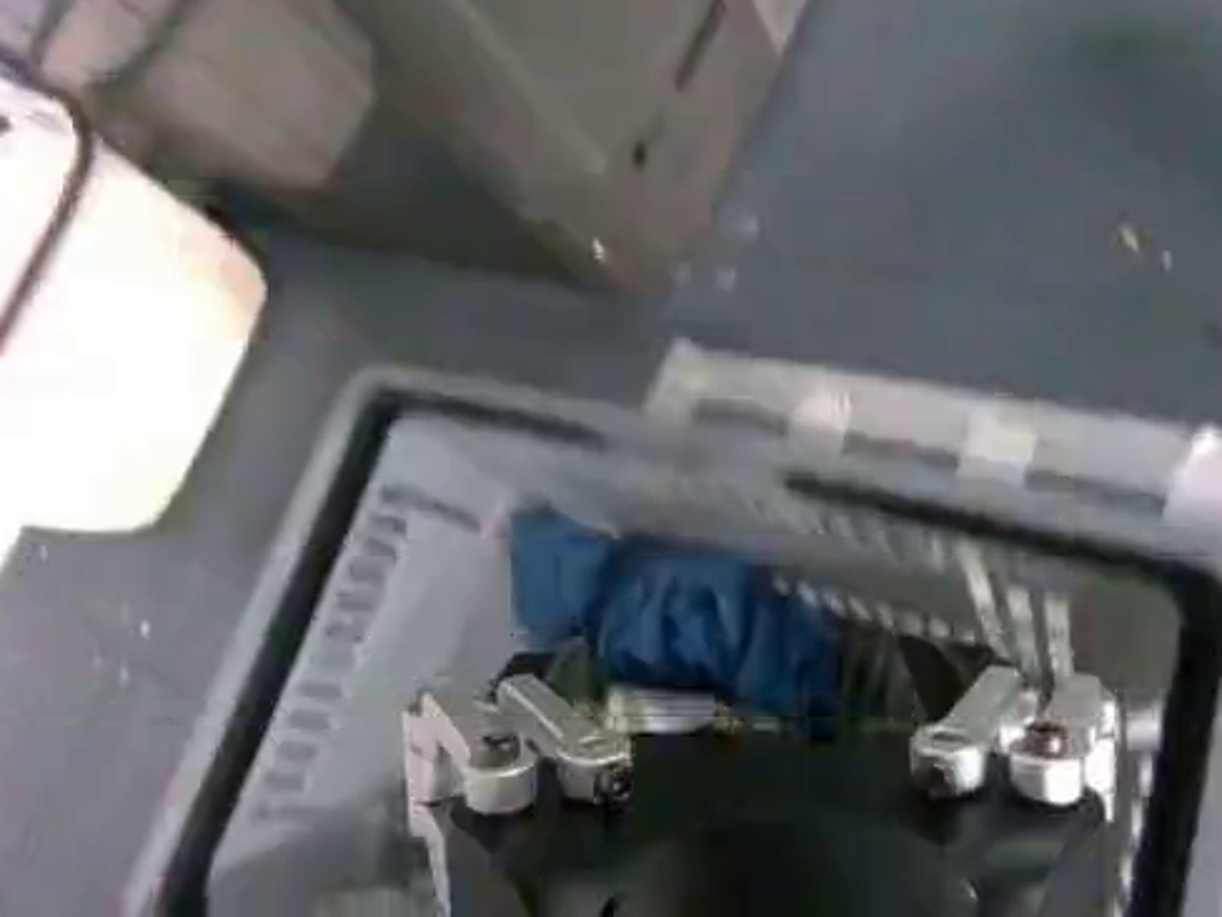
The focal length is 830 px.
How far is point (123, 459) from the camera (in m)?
0.795
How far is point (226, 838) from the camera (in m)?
0.413
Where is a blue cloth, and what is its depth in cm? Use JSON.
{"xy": [689, 625], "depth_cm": 46.4}
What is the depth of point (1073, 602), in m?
0.329
